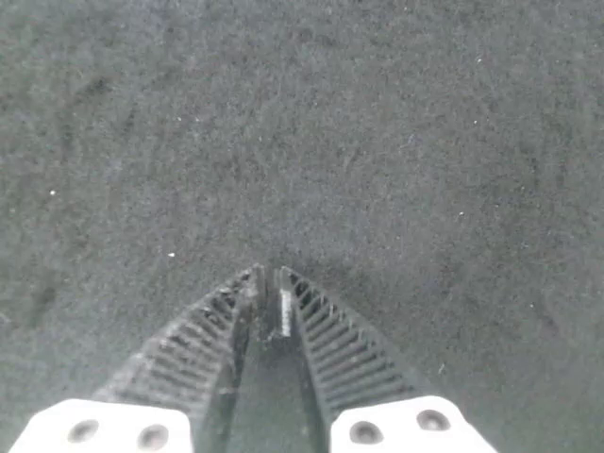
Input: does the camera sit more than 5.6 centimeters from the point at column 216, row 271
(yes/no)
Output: yes
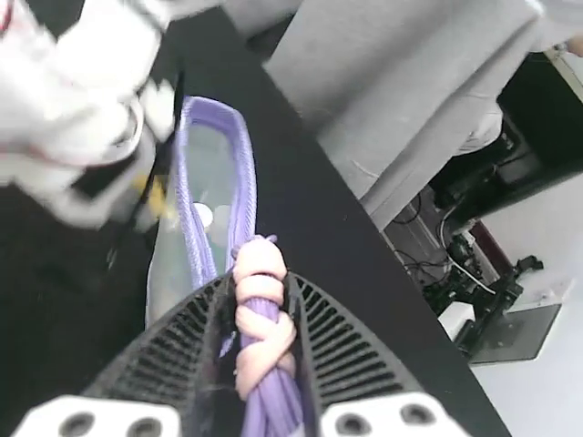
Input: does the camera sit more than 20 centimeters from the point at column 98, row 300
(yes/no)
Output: yes
